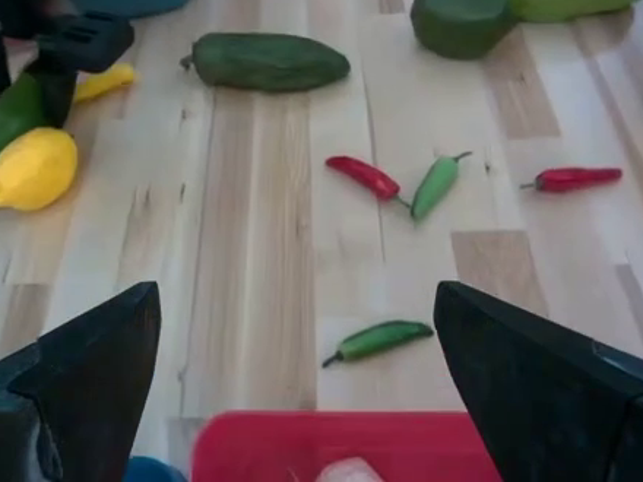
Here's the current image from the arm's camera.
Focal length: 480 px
Prompt: Are my fingertips within 190 mm of the red basket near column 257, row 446?
A) No B) Yes
Response: B

